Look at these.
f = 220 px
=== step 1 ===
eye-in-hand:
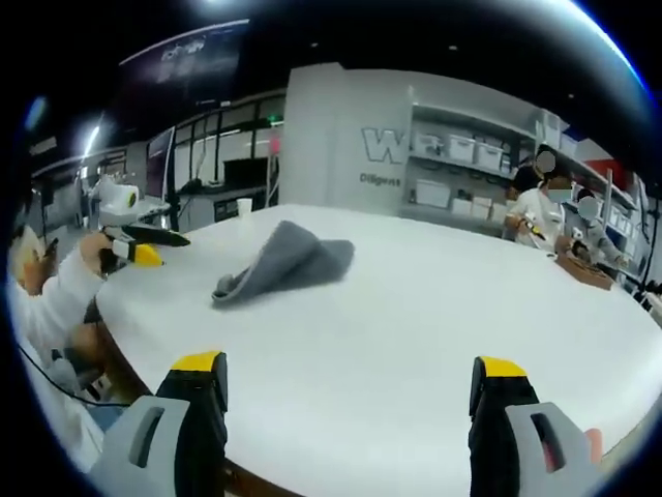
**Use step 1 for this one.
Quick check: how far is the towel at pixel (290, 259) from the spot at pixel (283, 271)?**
2.5 centimetres

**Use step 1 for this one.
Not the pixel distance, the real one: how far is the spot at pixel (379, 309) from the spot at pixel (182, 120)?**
585.5 centimetres

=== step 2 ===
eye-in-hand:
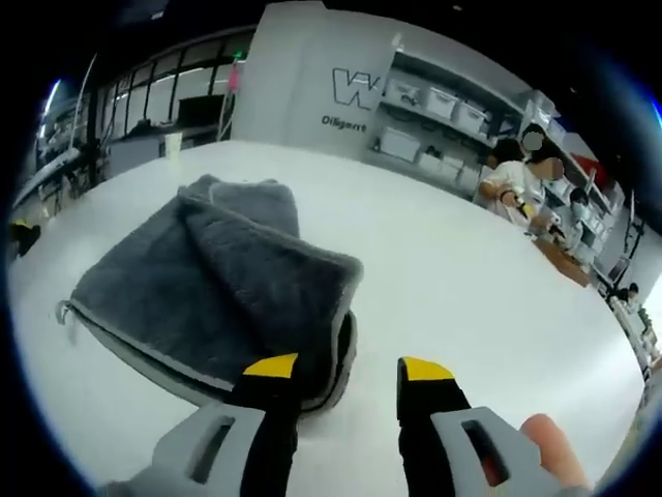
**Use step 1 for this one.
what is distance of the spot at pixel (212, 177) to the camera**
367.2 centimetres

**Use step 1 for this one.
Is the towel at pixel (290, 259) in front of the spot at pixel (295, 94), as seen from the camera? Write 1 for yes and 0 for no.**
1

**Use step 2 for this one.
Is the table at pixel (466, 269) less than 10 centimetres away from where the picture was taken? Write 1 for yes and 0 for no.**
0

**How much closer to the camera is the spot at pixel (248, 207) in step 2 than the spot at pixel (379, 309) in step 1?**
10.6 centimetres

